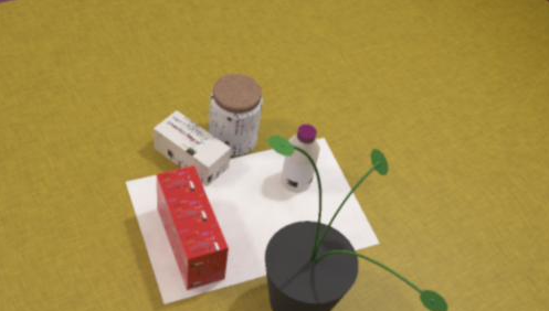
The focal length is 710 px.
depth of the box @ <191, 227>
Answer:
102.1 cm.
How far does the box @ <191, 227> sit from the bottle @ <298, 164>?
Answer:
21.5 cm.
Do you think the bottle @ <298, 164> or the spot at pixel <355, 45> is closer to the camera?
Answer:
The bottle @ <298, 164>.
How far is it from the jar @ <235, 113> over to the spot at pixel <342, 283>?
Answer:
33.9 cm.
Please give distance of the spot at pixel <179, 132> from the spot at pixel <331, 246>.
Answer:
34.0 cm.
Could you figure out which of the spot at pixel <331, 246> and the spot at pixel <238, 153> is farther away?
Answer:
The spot at pixel <238, 153>.
